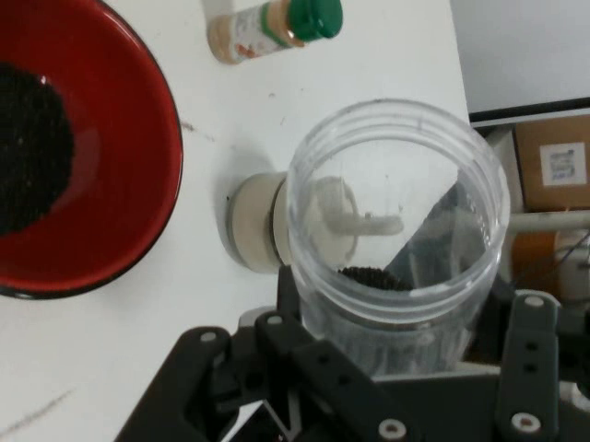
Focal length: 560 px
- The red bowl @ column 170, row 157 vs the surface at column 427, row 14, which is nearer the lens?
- The red bowl @ column 170, row 157
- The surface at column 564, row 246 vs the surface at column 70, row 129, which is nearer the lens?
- The surface at column 70, row 129
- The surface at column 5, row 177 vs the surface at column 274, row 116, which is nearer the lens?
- The surface at column 5, row 177
